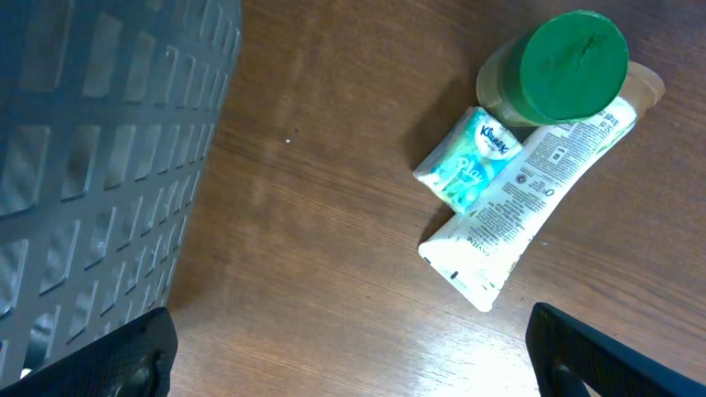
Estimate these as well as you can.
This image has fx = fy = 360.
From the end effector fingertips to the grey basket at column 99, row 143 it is 10.9 centimeters.
